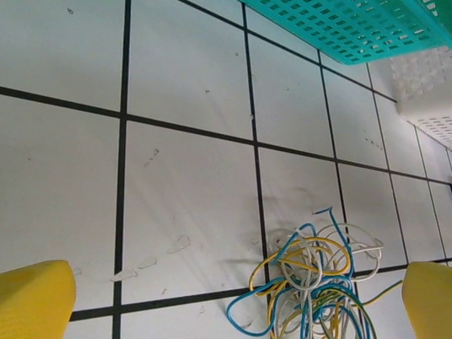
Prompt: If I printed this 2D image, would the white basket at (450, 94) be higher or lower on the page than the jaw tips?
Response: Higher

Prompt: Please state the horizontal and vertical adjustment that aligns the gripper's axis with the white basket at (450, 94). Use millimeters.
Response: 235 mm right / 28 mm down

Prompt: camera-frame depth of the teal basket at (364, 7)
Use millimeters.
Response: About 258 mm

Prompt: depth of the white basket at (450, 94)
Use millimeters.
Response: About 362 mm

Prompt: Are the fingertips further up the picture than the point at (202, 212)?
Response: No

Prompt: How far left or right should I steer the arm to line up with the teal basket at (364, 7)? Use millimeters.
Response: 100 mm right

